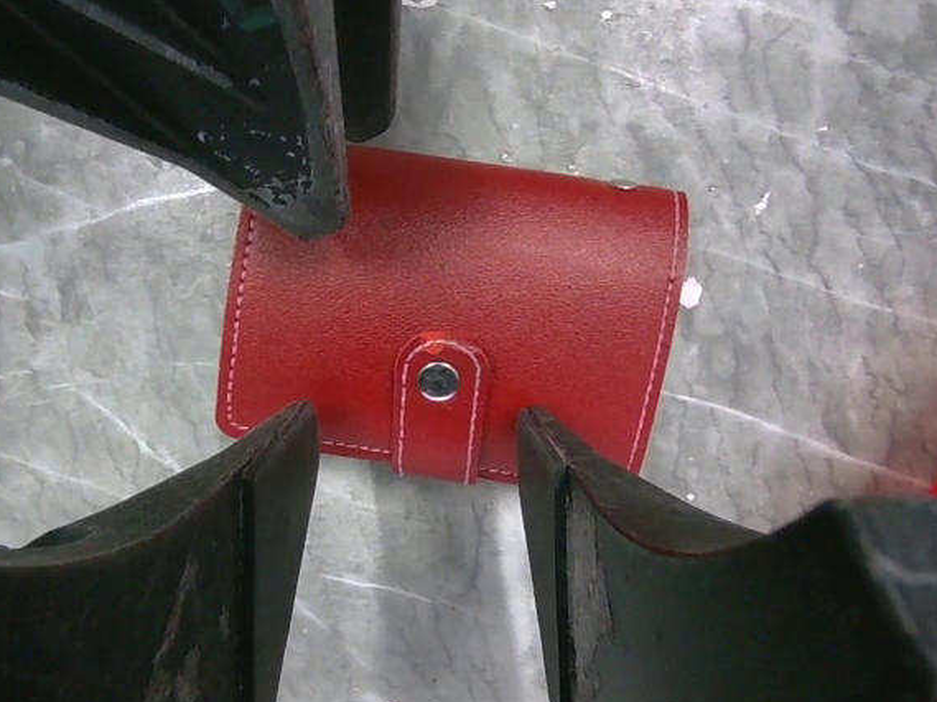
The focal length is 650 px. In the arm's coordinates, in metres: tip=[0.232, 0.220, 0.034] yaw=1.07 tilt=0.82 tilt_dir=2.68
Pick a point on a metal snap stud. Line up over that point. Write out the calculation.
Metal snap stud: pixel (440, 381)
Spot straight below the gripper: (427, 409)
Error right in the image: about 0.003 m
Error up in the image: about 0.006 m
Image right, in the arm's axes = (cos(yaw), sin(yaw)) = (cos(1.07), sin(1.07)) = (0.480, 0.877)
Image up, in the arm's axes = (-sin(yaw), cos(yaw)) = (-0.877, 0.480)
Move = error right * image right + error up * image up = 0.003 * (0.480, 0.877) + 0.006 * (-0.877, 0.480) = (-0.004, 0.006) m
New position = tip + move = (0.232, 0.220) + (-0.004, 0.006) = (0.228, 0.226) m
Distance to move = sqrt((-0.004)^2 + 0.006^2) = 0.007 m
Lined up before moving (within 0.02 m)? 0.007 < 0.02, so yes
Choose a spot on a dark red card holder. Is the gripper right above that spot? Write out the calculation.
Dark red card holder: pixel (511, 290)
Spot straight below the gripper: (427, 409)
Error right in the image: about 0.020 m
Error up in the image: about 0.027 m
Image right, in the arm's axes = (cos(yaw), sin(yaw)) = (cos(1.07), sin(1.07)) = (0.480, 0.877)
Image up, in the arm's axes = (-sin(yaw), cos(yaw)) = (-0.877, 0.480)
Move = error right * image right + error up * image up = 0.020 * (0.480, 0.877) + 0.027 * (-0.877, 0.480) = (-0.014, 0.030) m
New position = tip + move = (0.232, 0.220) + (-0.014, 0.030) = (0.218, 0.250) m
Distance to move = sqrt((-0.014)^2 + 0.030^2) = 0.033 m
Lined up (within 0.02 m)? 0.033 >= 0.02, so no
